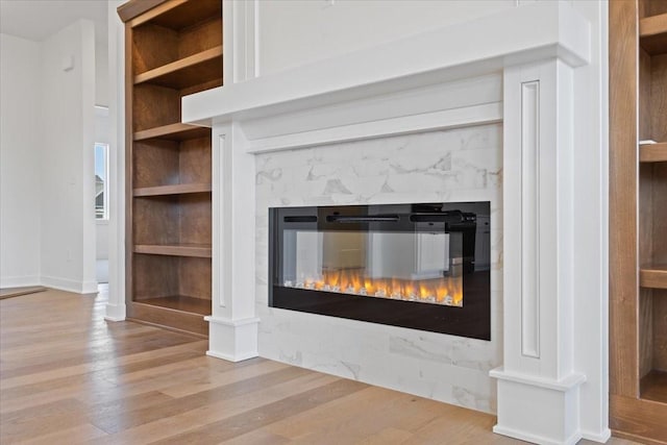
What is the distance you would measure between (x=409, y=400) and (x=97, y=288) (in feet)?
14.4

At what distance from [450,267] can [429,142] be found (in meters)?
0.50

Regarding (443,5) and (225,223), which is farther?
(225,223)

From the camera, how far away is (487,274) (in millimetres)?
2113

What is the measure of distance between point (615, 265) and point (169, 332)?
2.61 m

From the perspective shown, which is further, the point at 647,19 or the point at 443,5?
the point at 443,5

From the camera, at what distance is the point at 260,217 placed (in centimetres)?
295

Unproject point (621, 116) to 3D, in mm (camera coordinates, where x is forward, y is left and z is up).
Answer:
(1840, -930, 343)

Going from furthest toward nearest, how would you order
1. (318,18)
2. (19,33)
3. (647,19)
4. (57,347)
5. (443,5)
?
1. (19,33)
2. (57,347)
3. (318,18)
4. (443,5)
5. (647,19)

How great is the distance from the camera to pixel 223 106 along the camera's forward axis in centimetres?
274

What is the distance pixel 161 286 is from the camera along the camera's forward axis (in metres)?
4.06

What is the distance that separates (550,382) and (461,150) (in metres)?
0.88

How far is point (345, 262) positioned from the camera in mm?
2670

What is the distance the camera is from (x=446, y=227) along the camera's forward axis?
7.38 feet

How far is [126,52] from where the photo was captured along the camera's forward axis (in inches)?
155

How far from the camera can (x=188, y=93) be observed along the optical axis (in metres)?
4.08

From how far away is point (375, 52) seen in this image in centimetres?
210

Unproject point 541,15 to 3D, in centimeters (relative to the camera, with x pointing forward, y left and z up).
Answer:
(171, -62, 62)

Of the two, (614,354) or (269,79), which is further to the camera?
(269,79)

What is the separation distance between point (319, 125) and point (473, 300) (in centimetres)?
104

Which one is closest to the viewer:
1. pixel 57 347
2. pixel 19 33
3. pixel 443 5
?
pixel 443 5

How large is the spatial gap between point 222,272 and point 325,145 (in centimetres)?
88

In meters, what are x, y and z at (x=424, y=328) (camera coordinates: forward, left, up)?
(2.29, -0.37, -0.43)
